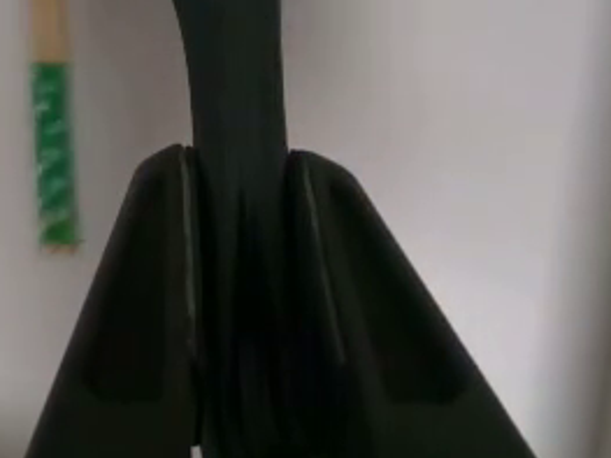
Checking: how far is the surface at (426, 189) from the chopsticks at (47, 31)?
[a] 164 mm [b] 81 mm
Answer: a
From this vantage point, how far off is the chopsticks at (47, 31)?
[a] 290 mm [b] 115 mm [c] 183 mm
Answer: a
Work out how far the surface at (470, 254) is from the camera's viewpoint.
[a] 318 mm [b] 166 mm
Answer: a
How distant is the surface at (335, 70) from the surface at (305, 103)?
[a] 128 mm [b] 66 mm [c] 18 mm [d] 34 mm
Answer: c
